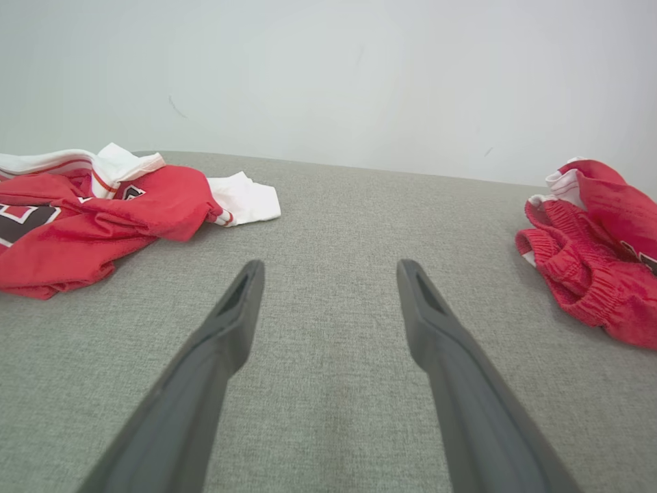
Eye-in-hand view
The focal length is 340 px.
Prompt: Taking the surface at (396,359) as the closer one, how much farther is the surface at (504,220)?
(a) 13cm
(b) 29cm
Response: a

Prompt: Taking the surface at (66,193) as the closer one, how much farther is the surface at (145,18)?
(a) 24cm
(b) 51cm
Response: a

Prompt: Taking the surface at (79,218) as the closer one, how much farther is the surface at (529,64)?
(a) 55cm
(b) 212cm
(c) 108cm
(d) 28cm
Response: d

